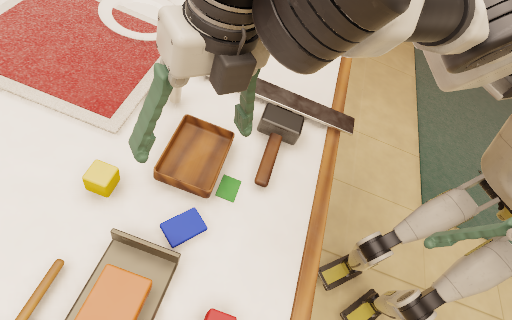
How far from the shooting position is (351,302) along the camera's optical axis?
1501mm

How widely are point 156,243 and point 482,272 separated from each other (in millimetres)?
926

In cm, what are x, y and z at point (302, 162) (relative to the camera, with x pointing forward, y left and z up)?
(83.5, -12.0, -0.6)

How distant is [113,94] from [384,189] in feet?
5.390

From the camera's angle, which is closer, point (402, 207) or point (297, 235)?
point (297, 235)

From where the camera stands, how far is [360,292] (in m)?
1.540

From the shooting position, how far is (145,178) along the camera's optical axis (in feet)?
2.277

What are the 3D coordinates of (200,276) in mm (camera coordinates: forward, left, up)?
(614, 105, -221)

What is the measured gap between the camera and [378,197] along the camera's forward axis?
74.56 inches

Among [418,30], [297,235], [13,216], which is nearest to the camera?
[418,30]

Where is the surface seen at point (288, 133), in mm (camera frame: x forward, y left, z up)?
(821, -82, 67)

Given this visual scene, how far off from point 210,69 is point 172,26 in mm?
48

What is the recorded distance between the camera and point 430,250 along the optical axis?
1.784 metres

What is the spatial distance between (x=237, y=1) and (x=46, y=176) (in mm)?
586

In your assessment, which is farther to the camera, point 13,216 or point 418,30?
point 13,216

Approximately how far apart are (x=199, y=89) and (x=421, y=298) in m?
0.919

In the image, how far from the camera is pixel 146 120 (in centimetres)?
33.0

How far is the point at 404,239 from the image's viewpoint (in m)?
1.059

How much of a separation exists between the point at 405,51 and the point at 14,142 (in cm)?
306.8

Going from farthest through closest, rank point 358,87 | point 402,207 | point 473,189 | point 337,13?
point 358,87
point 473,189
point 402,207
point 337,13

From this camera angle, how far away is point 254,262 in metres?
0.657

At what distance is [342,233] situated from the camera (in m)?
1.693

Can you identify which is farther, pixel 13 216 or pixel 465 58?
pixel 13 216
